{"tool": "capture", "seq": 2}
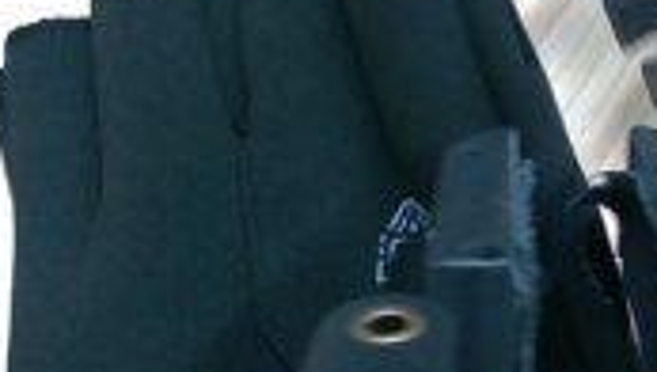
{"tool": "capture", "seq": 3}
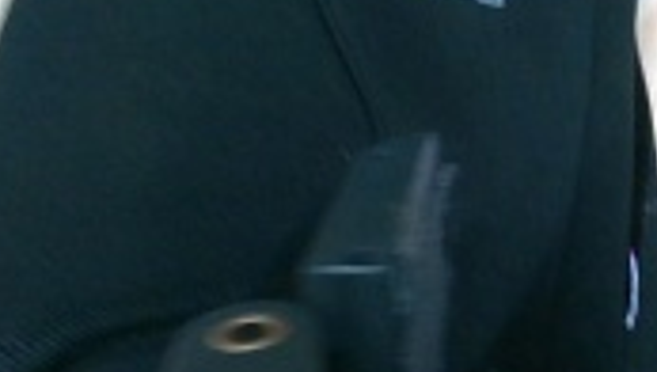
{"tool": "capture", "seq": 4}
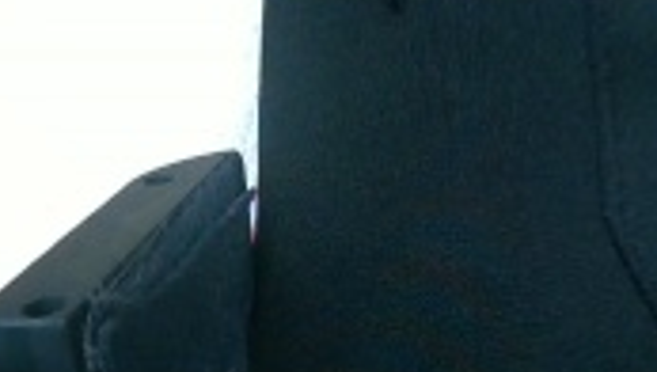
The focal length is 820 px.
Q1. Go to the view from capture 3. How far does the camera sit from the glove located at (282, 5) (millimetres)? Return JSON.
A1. {"estimate_mm": 155}

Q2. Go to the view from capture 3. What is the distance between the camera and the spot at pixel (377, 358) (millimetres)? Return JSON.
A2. {"estimate_mm": 78}

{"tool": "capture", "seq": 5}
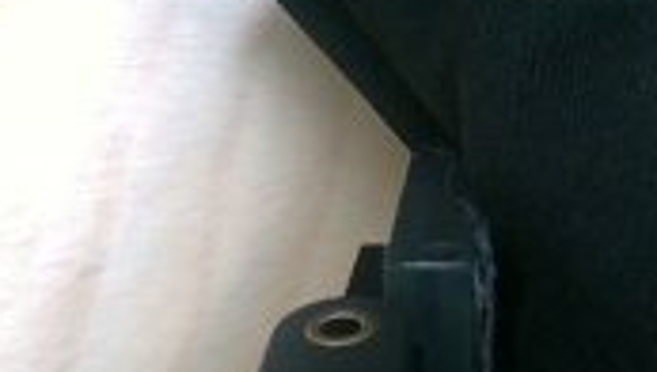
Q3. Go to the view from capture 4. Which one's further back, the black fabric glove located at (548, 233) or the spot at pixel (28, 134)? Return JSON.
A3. {"estimate": "spot at pixel (28, 134)"}

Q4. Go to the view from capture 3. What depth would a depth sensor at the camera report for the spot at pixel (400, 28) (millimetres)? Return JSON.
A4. {"estimate_mm": 148}

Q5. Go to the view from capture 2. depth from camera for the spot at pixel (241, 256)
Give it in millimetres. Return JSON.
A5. {"estimate_mm": 155}

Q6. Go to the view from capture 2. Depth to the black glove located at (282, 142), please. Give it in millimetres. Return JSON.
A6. {"estimate_mm": 169}

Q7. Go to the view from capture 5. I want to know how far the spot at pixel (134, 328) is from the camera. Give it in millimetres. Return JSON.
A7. {"estimate_mm": 133}

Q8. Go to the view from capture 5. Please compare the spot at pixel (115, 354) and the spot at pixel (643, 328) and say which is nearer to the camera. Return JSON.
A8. {"estimate": "spot at pixel (643, 328)"}

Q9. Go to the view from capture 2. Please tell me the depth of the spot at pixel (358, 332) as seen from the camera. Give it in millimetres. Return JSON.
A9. {"estimate_mm": 75}

